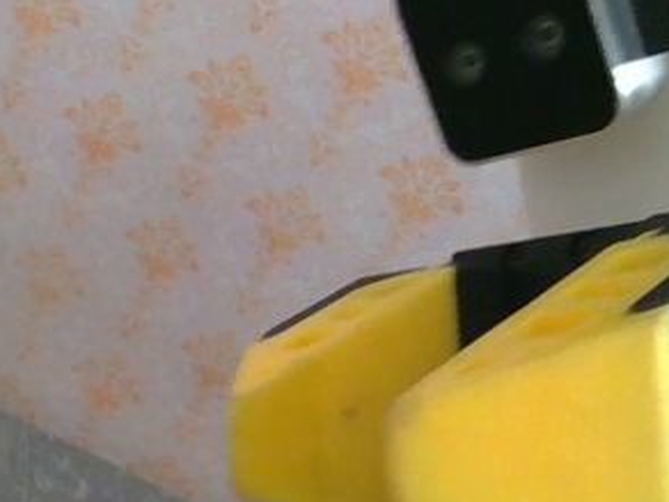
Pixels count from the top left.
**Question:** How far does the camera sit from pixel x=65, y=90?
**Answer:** 62.3 centimetres

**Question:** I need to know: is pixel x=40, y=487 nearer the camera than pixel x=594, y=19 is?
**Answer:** no

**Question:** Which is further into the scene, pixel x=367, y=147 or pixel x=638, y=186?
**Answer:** pixel x=367, y=147

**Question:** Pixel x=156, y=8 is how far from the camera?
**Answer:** 59.8 centimetres

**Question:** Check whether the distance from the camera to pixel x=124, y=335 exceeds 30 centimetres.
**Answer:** yes

